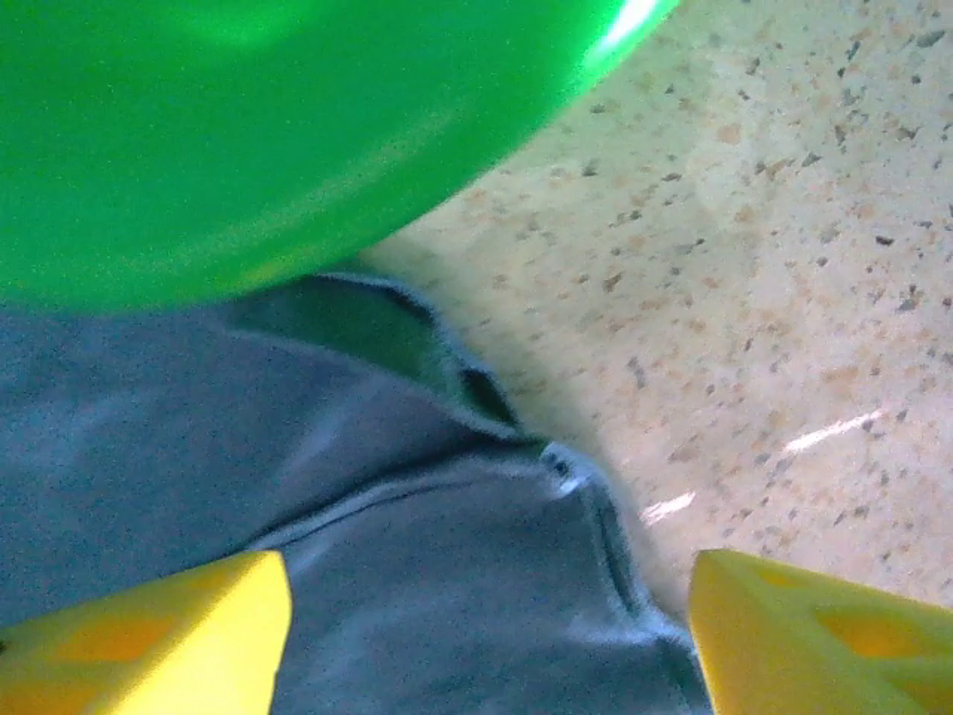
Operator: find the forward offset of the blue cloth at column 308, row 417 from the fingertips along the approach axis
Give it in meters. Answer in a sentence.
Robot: Projected onto the approach axis, the distance from the fingertips to the blue cloth comes to 0.077 m.
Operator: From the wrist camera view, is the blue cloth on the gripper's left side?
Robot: Yes
